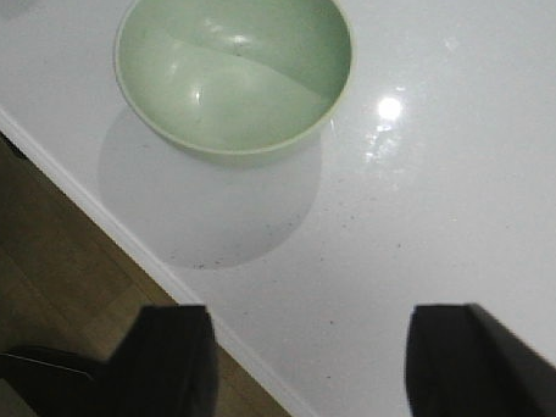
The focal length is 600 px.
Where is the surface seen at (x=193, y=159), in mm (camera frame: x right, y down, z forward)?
(-53, -31, 374)

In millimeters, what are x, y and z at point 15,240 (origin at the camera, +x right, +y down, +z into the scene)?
(-484, 59, 1134)

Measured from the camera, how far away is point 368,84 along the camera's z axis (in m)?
0.396

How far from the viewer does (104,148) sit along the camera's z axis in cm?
37.6

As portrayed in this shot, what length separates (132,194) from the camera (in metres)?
0.365

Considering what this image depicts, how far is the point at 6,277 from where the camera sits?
110.9 cm

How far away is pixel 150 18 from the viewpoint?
13.86 inches

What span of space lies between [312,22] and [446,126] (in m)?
0.109

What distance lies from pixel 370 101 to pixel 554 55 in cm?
13.6

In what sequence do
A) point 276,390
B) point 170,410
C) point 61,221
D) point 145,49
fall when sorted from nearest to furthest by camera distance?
point 170,410 → point 276,390 → point 145,49 → point 61,221

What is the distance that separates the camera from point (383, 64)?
403mm

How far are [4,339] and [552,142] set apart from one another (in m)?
0.982

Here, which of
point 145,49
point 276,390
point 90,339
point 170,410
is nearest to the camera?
point 170,410

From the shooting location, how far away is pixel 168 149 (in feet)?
1.235

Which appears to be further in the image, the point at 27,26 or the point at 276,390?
the point at 27,26

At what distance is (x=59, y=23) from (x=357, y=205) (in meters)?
0.236

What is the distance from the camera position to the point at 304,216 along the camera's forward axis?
1.186 feet

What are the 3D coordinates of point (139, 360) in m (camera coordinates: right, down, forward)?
(-0.021, 0.023, 0.093)

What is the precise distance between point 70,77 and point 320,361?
0.786 feet

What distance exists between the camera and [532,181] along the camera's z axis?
0.373 metres

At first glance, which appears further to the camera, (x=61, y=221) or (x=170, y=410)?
(x=61, y=221)

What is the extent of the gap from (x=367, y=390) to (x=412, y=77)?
204mm

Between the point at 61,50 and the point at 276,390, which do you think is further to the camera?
the point at 61,50
